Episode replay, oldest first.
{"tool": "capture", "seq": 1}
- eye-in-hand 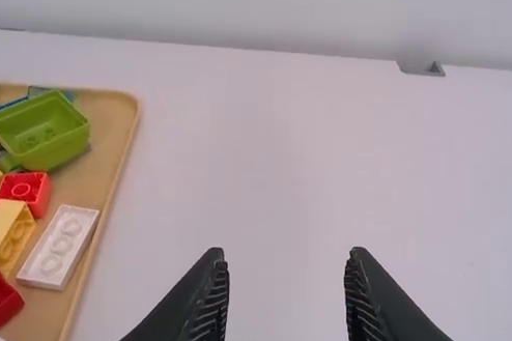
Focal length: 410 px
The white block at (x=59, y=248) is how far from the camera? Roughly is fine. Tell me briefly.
Approximately 12 inches.
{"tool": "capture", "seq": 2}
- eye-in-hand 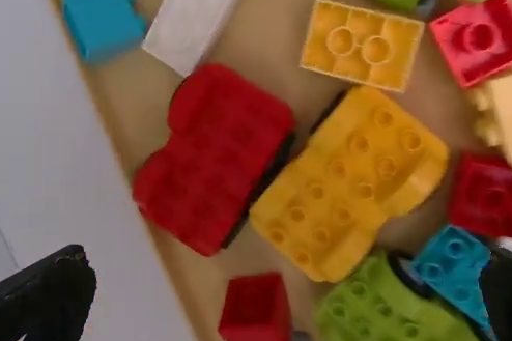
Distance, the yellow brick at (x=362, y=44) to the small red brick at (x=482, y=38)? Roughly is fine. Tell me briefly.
roughly 2 inches
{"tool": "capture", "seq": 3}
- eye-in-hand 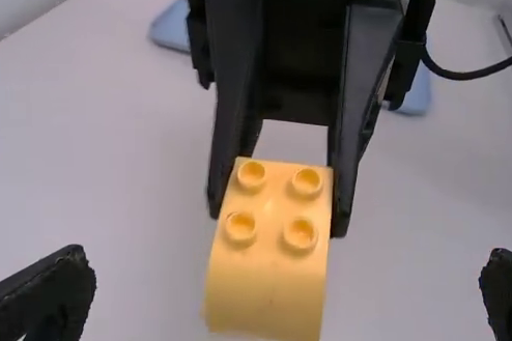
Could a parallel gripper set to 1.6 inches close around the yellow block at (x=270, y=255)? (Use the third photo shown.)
Yes
